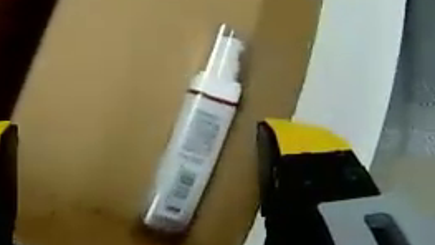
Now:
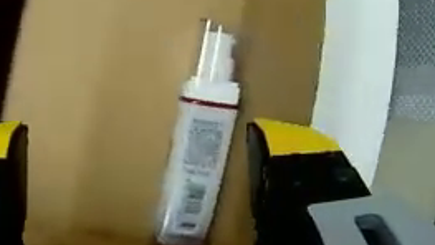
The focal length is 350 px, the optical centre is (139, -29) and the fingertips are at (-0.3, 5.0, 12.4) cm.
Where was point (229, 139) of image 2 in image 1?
[225, 132]
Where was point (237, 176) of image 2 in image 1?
[235, 167]
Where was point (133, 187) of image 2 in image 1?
[132, 168]
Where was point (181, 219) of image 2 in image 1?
[168, 202]
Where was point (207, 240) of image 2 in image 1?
[190, 226]
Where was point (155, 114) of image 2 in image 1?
[162, 104]
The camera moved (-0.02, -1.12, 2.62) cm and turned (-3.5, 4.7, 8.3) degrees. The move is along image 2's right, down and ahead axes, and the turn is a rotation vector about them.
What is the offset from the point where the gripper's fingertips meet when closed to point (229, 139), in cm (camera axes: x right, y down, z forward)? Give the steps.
In image 1: (225, 132)
Lens distortion: too large to triangulate
Estimated depth ~ 15.0 cm
Right of the camera ~ 4.3 cm
Down from the camera ~ 8.1 cm
Offset = (right, down, depth) - fingertips = (4.3, 8.1, 15.0) - (-0.3, 5.0, 12.4) = (4.6, 3.1, 2.6) cm
Between the fingers? no
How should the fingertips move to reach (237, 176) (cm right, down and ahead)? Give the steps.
In image 1: (235, 167)
Lens distortion: too large to triangulate
Estimated depth ~ 13.9 cm
Right of the camera ~ 4.6 cm
Down from the camera ~ 9.6 cm
Offset = (right, down, depth) - fingertips = (4.6, 9.6, 13.9) - (-0.3, 5.0, 12.4) = (4.9, 4.6, 1.5) cm
Between the fingers? no
